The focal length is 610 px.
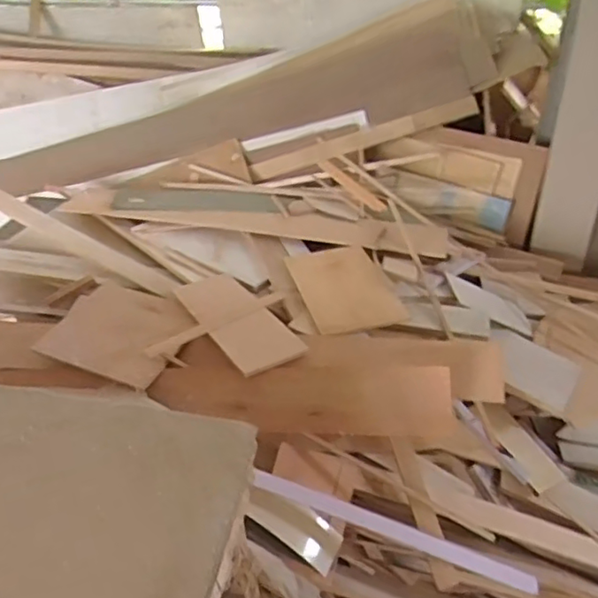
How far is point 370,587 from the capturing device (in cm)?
130.3

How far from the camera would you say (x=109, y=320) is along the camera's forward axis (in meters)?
1.41

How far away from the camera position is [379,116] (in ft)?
6.54

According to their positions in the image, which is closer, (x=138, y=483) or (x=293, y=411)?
(x=138, y=483)

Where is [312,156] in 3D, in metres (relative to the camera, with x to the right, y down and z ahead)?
(0.043, -0.452, 1.920)

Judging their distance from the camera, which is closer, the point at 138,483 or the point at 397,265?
the point at 138,483

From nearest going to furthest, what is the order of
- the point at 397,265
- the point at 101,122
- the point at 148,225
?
1. the point at 397,265
2. the point at 148,225
3. the point at 101,122

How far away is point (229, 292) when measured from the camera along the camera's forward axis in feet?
4.64

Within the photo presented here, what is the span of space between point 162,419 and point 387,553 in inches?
25.08

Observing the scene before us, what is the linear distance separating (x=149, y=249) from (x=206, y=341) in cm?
41.4

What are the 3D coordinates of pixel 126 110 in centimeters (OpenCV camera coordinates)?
(-68.1, -74.7, 240.1)

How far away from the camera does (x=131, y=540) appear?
28.61 inches

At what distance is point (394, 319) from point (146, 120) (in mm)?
1416

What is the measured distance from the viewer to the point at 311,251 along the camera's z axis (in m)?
1.57

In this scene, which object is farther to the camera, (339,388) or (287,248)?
(287,248)

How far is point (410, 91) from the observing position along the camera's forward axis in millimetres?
1947

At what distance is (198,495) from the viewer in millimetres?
755

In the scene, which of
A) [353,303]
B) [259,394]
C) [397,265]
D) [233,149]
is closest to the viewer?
[259,394]

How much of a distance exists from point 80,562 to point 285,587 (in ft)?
1.72

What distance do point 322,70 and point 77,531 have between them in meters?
1.73

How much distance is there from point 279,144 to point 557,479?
50.65 inches

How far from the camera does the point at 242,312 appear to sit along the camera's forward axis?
1357 mm

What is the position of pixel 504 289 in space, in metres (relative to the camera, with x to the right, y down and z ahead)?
(0.579, -0.026, 1.708)
